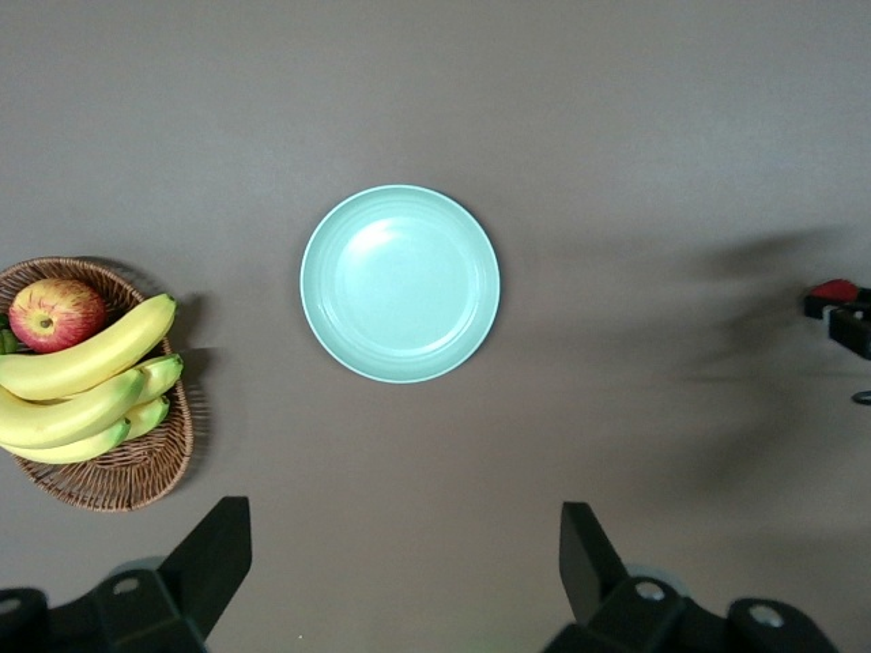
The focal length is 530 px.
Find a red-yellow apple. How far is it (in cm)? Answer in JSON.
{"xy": [56, 313], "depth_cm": 48.7}
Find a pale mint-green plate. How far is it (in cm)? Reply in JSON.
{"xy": [400, 268], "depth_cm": 54.1}
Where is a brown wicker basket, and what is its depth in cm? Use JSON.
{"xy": [138, 472], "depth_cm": 59.1}
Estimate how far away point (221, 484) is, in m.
0.603
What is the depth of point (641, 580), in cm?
11.0
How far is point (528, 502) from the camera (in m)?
0.603
